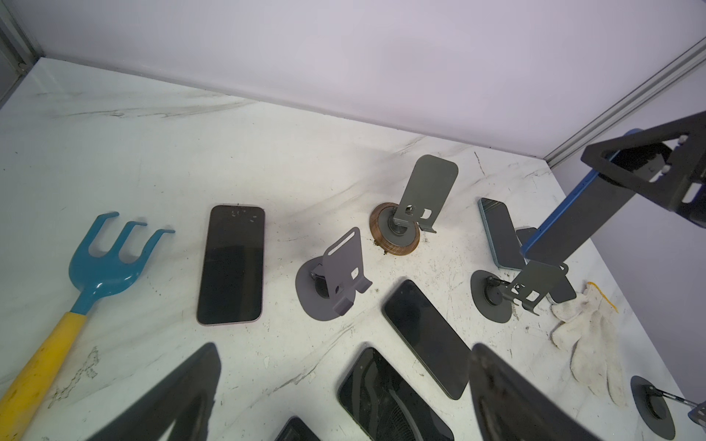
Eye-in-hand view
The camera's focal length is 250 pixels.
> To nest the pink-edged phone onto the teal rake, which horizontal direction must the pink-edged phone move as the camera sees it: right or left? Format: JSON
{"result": "left"}
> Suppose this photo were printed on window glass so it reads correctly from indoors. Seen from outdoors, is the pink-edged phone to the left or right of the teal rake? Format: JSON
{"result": "left"}
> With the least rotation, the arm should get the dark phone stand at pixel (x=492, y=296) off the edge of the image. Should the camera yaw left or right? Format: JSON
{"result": "left"}
